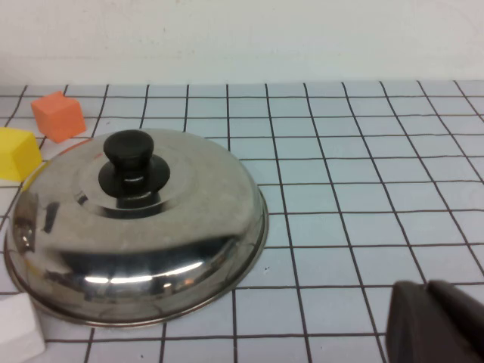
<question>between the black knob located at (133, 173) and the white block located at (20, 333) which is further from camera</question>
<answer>the black knob</answer>
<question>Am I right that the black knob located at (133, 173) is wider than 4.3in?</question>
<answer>no</answer>
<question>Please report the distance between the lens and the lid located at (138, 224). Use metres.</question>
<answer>~0.332m</answer>
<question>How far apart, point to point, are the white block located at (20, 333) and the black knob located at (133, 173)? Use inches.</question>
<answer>~5.2in</answer>
